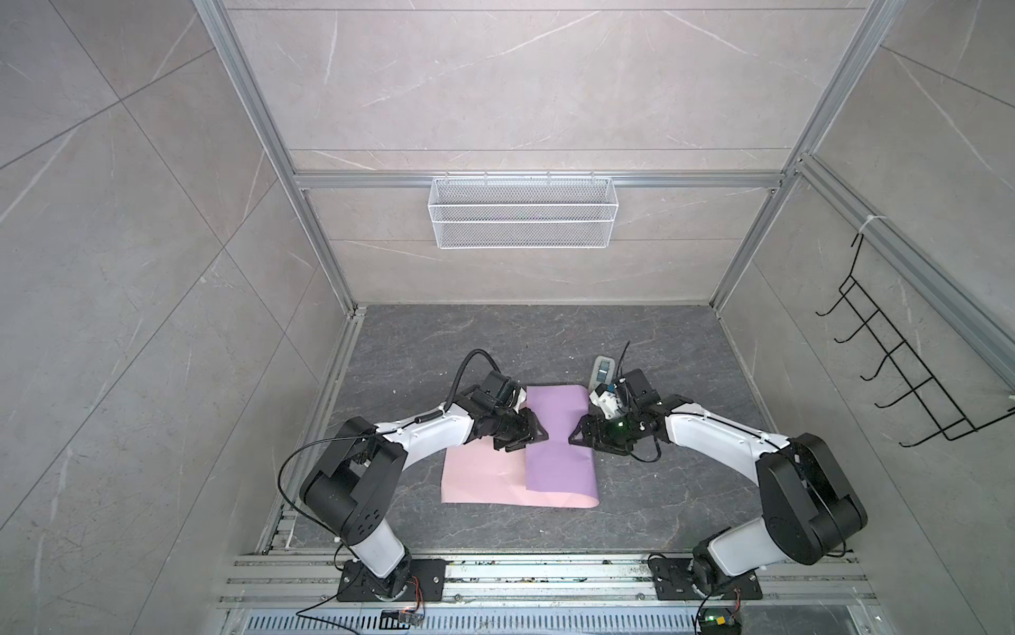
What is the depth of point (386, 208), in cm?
100.8
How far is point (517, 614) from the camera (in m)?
0.72
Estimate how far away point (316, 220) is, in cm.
101.5
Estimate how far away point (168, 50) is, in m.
0.62
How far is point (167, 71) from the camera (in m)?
0.62
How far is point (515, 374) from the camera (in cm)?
106.7
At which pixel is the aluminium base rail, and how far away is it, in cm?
(485, 593), 74.3 cm
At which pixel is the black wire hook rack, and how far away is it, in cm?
(951, 422), 59.8 cm
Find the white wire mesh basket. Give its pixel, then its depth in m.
(460, 219), 0.952 m
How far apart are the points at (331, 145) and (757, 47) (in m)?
0.91
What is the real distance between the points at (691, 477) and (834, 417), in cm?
32.6
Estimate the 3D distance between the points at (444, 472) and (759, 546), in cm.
61.4
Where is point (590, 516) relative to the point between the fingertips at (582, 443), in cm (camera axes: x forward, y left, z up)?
-4.9, -0.9, -14.2
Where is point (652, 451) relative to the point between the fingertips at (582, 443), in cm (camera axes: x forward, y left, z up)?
-14.2, -10.8, 2.4
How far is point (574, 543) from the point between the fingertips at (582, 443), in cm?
20.4
